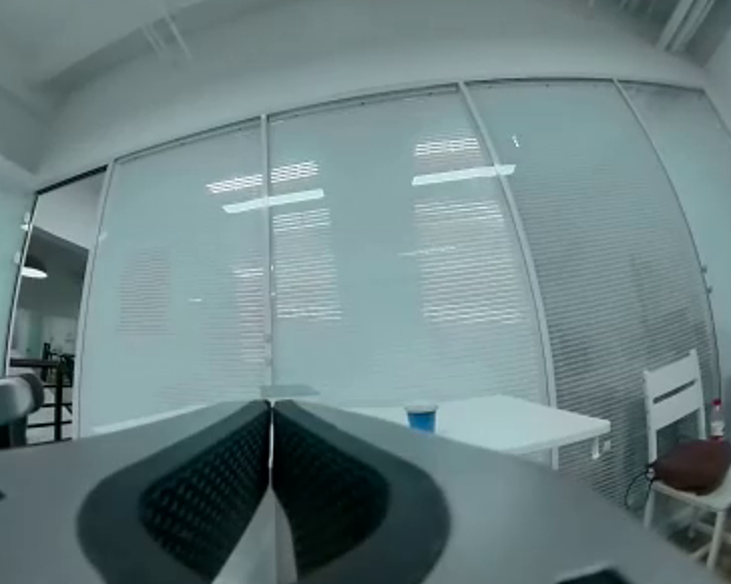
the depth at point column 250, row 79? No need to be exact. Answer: 1.4 metres
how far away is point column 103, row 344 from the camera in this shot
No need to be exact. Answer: 1.2 metres
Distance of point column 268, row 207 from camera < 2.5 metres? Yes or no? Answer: yes
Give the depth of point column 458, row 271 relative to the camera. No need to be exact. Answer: 1.3 metres
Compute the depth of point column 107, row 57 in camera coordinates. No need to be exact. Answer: 1.4 metres
